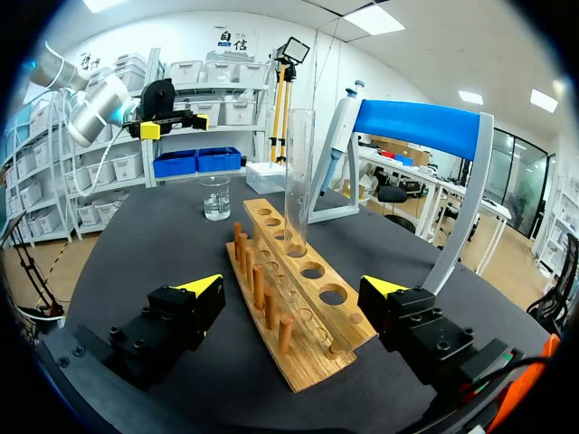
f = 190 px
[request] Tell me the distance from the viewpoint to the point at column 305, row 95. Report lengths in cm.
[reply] 228.7 centimetres
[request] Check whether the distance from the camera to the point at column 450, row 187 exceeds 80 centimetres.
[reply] Yes
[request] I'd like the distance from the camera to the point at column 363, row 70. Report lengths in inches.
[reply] 98.5 inches
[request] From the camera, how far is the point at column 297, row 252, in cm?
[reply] 17.9 centimetres
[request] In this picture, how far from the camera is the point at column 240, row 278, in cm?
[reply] 23.1 centimetres
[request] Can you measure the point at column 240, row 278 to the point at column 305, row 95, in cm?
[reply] 267.2 centimetres
